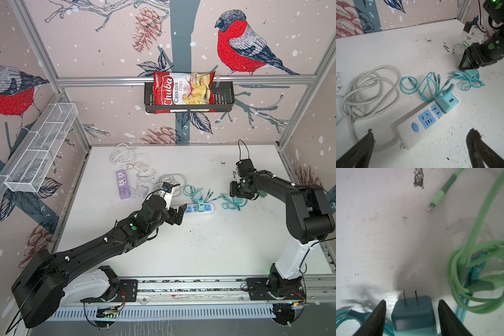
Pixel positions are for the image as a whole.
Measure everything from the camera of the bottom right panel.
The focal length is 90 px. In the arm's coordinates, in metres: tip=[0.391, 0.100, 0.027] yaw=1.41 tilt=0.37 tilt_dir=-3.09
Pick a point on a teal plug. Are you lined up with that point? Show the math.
Teal plug: at (413, 311)
Where the gripper would land: (411, 304)
Gap right in the image ≈ 0.002 m
Gap up in the image ≈ -0.004 m
Image right, in the arm's axes = (cos(yaw), sin(yaw)) = (cos(1.41), sin(1.41)) = (0.160, 0.987)
Image up, in the arm's axes = (-sin(yaw), cos(yaw)) = (-0.987, 0.160)
Move = gap right × image right + gap up × image up = 0.002 × (0.160, 0.987) + (-0.004) × (-0.987, 0.160) = (0.004, 0.001) m
Goal = tip + move = (0.391, 0.100) + (0.004, 0.001) = (0.395, 0.101) m
Length of the move = √(0.004² + 0.001²) = 0.004 m
Lined up (within 0.02 m)? 0.004 < 0.02, so yes
